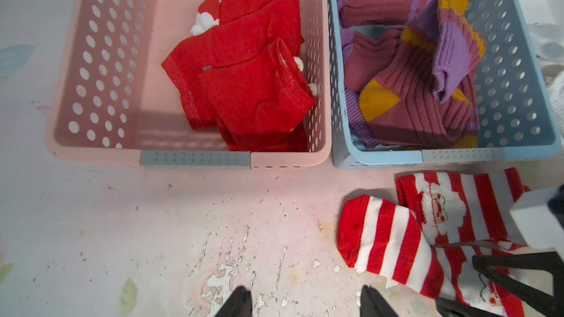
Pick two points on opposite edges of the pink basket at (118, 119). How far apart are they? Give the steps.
Real size ≈ 21.3 cm
Opposite edges: (61, 60), (329, 60)
Size in pixels = 329 - 61 = 268 px
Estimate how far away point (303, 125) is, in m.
0.257
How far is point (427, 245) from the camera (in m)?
0.227
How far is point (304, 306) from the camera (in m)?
0.227
